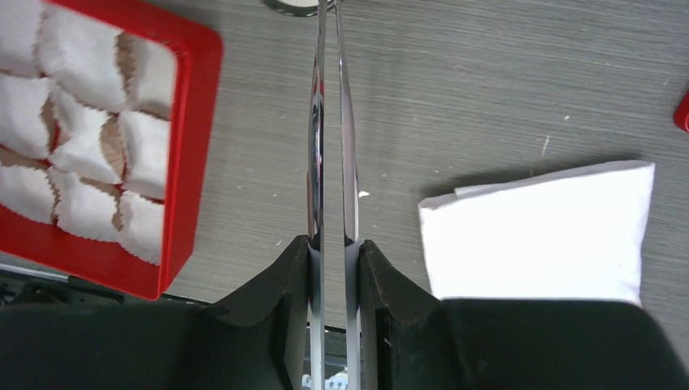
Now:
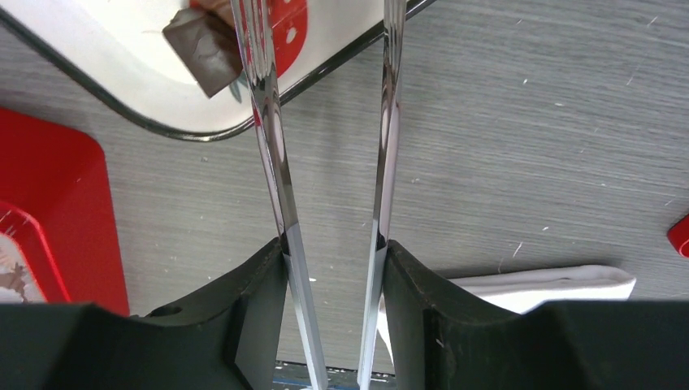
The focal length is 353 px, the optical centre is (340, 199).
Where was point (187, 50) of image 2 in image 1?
out of view
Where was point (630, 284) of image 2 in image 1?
[649, 171]
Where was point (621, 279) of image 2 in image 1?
[641, 166]
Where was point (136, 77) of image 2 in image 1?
out of view
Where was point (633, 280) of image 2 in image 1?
[652, 168]
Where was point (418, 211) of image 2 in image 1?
[459, 101]
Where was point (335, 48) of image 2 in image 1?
out of view
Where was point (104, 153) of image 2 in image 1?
[223, 51]
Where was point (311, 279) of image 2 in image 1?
[365, 192]
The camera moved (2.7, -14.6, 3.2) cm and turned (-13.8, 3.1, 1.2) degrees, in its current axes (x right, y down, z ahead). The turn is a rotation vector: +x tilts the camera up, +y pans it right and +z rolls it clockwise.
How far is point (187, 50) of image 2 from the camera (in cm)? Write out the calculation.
In image 1: out of view, so can't triangulate
Estimated depth ≈ 11.9 cm
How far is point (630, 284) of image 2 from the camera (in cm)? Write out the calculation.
In image 1: (649, 171)
Lens distortion: small
Without the rotation = (649, 171) rotated by (13.8, -3.1, -1.2) degrees = (630, 79)
Parallax in y = 79 - 284 = -205 px
Pixels from centre = 79 - 199 = -120 px
Depth = (focal length × move down - pixels from centre × move ahead) / parallax = (353 × (-14.6) - (-120) × 3.2) / (-205) = (-5153.8 - (-384)) / (-205) = -4769.8 / (-205) = 23.3 cm
